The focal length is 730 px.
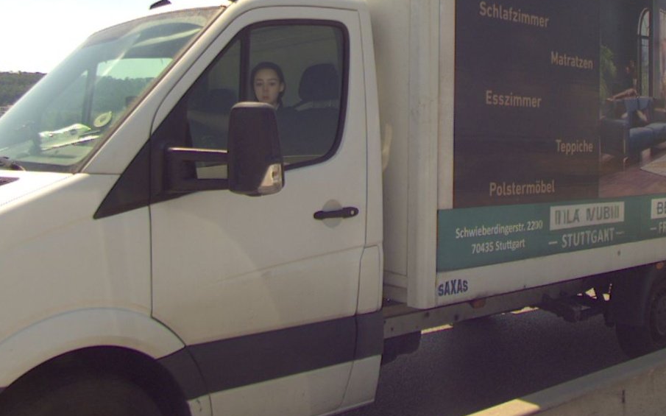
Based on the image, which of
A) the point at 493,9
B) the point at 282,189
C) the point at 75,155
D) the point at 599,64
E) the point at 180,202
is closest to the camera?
the point at 180,202

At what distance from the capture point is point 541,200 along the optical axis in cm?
407

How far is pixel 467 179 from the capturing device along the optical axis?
3.81 metres

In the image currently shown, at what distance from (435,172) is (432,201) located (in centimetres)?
15

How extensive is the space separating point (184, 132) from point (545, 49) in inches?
81.0

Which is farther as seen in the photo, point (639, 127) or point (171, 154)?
point (639, 127)

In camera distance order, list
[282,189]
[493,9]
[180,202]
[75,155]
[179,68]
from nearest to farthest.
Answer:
[180,202] < [282,189] < [493,9] < [75,155] < [179,68]

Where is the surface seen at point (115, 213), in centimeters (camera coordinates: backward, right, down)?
(-288, -85, 2)

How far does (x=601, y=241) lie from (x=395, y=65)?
5.70 feet

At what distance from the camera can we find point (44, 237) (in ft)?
9.38

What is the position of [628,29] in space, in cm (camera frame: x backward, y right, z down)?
(-456, 189, -110)

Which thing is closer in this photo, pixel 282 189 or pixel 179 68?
pixel 282 189

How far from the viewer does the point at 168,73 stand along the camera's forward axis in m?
4.66

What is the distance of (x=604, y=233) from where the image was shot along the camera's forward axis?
14.8 ft

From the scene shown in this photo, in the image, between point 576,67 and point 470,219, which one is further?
point 576,67

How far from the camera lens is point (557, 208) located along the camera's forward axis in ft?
13.7

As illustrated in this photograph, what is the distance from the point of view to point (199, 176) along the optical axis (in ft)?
9.84

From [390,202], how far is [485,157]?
599 millimetres

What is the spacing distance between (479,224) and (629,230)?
147cm

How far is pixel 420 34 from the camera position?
376 cm

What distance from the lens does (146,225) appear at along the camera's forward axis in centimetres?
283

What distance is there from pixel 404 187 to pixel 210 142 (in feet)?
3.25

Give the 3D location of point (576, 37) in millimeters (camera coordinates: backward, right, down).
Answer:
(-4217, 1437, -966)
